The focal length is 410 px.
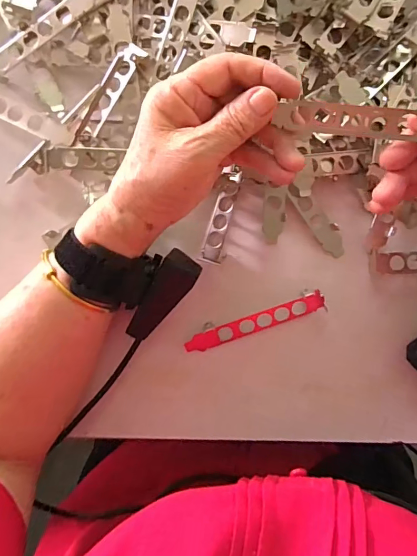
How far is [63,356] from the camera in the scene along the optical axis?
30.6 cm

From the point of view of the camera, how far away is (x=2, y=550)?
266 mm

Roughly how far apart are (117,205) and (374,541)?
25.8cm

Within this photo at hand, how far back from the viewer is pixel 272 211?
0.335 m

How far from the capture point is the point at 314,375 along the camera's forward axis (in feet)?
1.161

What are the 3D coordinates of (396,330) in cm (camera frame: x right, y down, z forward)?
(16.1, 4.3, 34.5)

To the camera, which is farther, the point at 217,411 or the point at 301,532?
the point at 217,411

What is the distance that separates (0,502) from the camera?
27.7 cm

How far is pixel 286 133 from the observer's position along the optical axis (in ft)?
0.840

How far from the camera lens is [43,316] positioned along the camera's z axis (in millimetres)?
290

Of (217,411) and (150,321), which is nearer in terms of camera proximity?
(150,321)

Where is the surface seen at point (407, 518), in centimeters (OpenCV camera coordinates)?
(13.1, 15.4, 27.8)

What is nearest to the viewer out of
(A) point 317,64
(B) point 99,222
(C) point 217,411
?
(B) point 99,222

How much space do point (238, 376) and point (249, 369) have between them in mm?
11

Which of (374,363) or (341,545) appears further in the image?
(374,363)

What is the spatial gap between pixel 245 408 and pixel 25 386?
0.173m

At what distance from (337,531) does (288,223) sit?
216mm

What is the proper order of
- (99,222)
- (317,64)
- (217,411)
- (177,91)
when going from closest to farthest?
(177,91), (99,222), (317,64), (217,411)

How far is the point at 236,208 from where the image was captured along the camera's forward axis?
347 mm

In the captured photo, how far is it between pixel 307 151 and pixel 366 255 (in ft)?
0.337

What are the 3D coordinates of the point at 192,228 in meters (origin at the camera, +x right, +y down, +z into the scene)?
(-0.012, -0.045, 0.357)

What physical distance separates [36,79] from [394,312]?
0.364m

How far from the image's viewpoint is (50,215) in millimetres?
359
